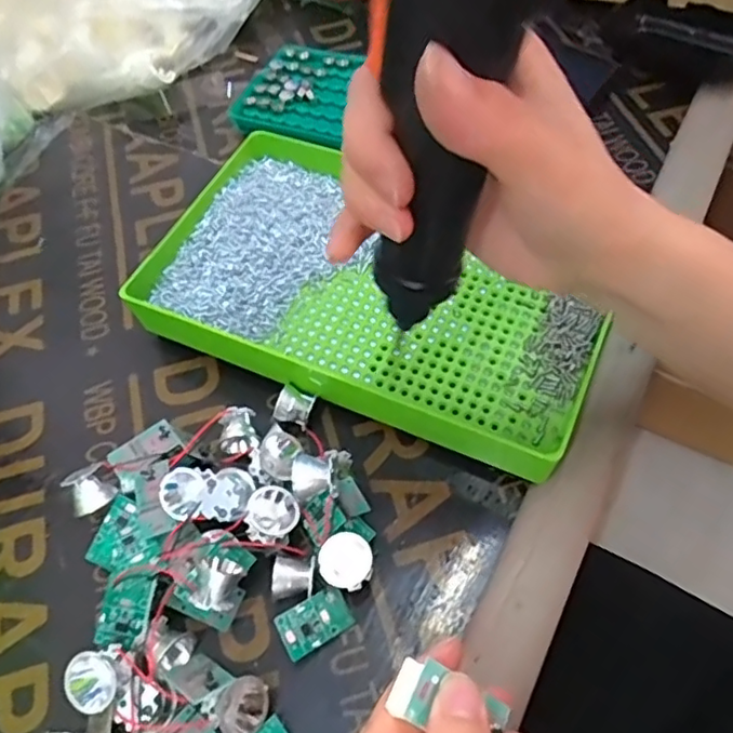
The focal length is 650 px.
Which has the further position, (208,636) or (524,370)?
(524,370)

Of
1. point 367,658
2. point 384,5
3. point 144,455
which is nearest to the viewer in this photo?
point 384,5

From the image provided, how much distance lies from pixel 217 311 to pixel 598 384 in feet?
0.665

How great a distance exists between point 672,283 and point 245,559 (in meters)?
0.209

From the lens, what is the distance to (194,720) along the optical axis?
10.25 inches

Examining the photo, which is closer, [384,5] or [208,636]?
[384,5]

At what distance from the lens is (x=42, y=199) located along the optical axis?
45.2 cm

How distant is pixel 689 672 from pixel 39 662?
0.356 metres

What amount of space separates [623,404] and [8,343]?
0.351m

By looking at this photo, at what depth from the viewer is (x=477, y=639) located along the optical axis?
27.9 centimetres

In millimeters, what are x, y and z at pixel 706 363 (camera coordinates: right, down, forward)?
(141, -1, 270)

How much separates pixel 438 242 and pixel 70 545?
23.2 centimetres

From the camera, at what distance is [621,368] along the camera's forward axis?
1.090 ft

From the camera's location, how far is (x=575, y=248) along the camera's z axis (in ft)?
0.710

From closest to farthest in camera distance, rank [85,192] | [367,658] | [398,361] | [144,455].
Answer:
1. [367,658]
2. [144,455]
3. [398,361]
4. [85,192]

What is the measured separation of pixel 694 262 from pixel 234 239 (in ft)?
0.810

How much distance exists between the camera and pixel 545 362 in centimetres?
33.7

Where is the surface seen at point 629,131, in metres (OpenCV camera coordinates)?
(0.180, -0.160, 0.443)

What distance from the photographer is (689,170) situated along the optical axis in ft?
1.530

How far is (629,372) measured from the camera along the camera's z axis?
33.4 centimetres

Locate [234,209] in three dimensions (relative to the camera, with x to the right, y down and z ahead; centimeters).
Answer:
(-8.0, -9.5, 39.3)

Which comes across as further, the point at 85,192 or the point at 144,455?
the point at 85,192

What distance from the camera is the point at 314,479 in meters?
0.290
